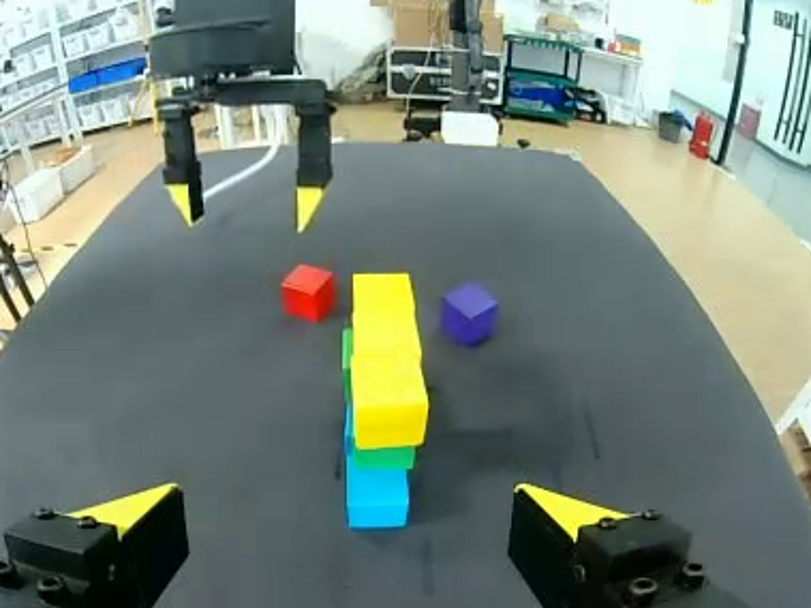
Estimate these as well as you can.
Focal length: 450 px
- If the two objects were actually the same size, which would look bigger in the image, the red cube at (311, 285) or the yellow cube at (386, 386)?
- the yellow cube
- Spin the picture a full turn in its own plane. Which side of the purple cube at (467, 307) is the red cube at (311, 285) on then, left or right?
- left
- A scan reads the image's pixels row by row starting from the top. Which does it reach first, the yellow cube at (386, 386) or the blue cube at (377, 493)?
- the yellow cube
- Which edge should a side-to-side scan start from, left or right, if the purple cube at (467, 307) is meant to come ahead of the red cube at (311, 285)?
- right
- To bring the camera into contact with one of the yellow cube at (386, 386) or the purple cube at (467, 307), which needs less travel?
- the yellow cube
